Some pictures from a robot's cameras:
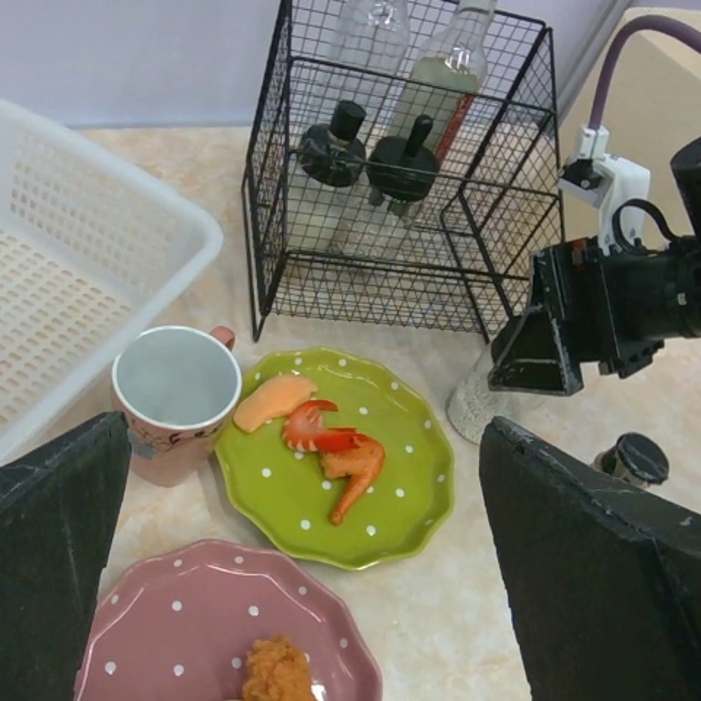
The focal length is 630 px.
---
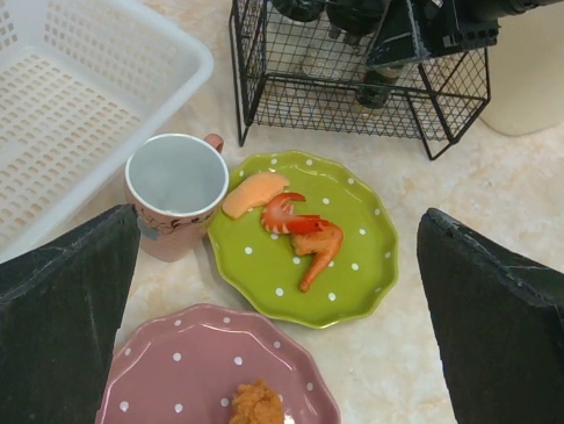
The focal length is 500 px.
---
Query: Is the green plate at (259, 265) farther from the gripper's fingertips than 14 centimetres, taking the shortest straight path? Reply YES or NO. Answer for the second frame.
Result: YES
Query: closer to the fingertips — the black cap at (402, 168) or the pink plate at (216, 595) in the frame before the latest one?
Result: pink plate
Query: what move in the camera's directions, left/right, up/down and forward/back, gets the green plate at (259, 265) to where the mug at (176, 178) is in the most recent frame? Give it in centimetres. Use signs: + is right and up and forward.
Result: (-7.4, 8.3, -1.8)
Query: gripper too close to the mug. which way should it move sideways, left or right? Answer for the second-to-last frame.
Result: right
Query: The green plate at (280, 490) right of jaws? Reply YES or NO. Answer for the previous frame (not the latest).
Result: NO
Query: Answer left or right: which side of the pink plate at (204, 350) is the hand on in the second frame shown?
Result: right
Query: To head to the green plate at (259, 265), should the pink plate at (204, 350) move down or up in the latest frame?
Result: up
